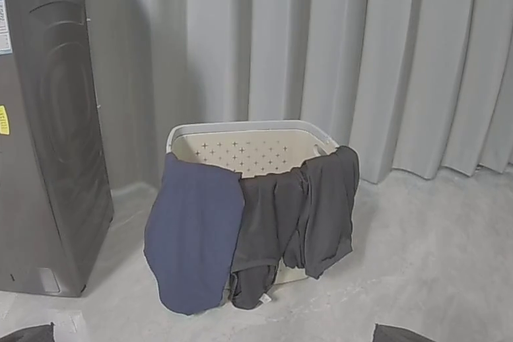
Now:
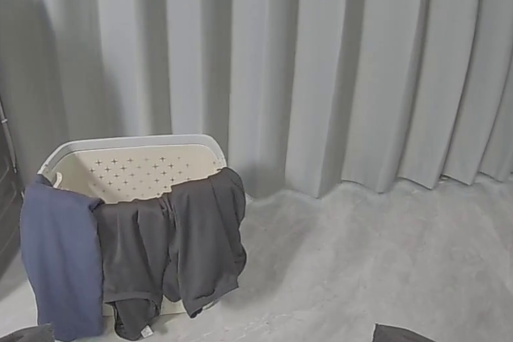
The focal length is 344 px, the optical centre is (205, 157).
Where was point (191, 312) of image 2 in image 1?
[314, 275]
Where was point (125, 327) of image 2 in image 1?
[243, 296]
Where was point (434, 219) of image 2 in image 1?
[476, 202]
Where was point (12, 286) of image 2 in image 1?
[110, 268]
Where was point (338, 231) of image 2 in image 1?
[399, 212]
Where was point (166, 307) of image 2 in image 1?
[280, 275]
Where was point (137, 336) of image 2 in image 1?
[254, 304]
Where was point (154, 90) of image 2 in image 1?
[239, 81]
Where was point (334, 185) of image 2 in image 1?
[387, 172]
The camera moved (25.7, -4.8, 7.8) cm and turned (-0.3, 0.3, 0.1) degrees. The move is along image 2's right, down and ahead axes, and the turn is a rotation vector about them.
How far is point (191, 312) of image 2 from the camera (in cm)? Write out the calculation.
In image 1: (314, 275)
Lens distortion: too large to triangulate
Depth: about 60.5 cm
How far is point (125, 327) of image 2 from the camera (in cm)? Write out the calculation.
In image 1: (243, 296)
Lens distortion: too large to triangulate
Depth: about 67.3 cm
